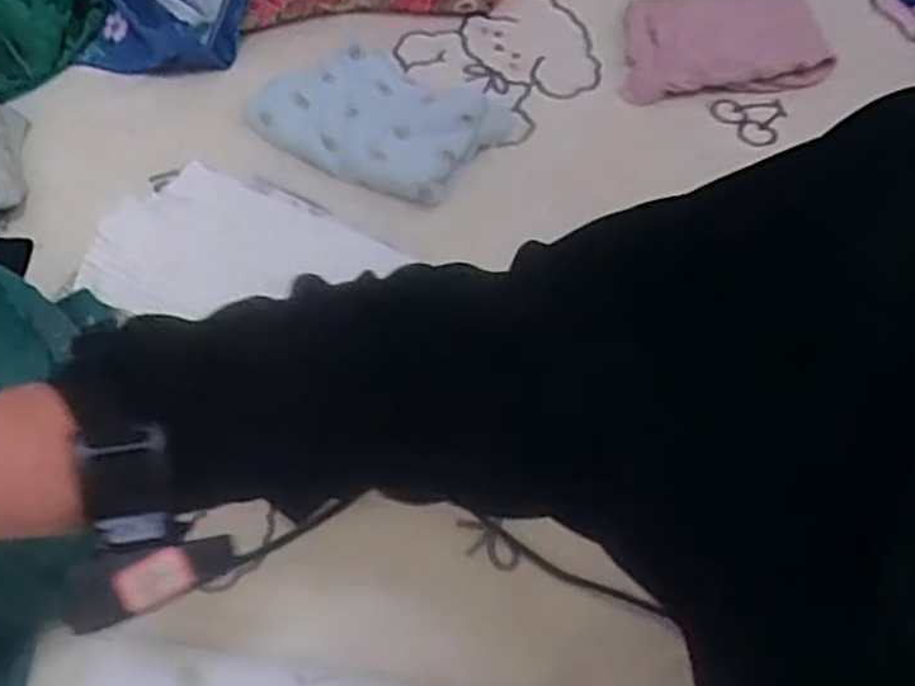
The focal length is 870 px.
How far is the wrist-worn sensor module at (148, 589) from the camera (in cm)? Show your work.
Edge pixels: (62, 607), (232, 540)
True size ≈ 7.6 cm
Apparent size = √((232 - 62)² + (607 - 540)²) = 183 px
Depth = focal length × true size / apparent size = 870 × 7.6 / 183 = 36.1 cm
